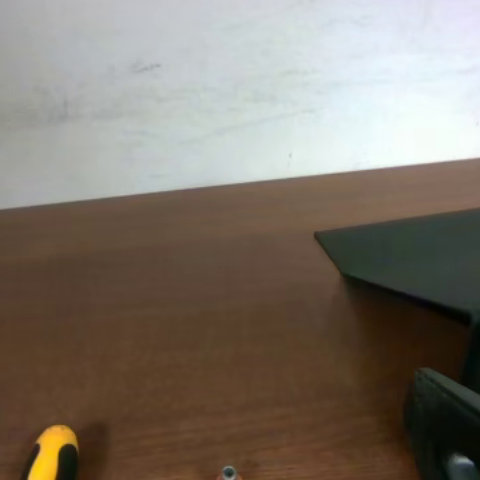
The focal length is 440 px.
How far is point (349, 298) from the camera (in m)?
0.386
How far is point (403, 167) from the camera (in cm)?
64.2
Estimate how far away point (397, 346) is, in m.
0.331
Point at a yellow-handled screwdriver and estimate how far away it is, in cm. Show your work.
Pixel: (59, 441)
Edge pixels: (32, 452), (78, 452)
Size in the image = 78 - 32 = 46 px
Real size ~ 2.5 cm
Distance = focal length * real size / size in the image = 440 * 2.5 / 46 = 23.9 cm
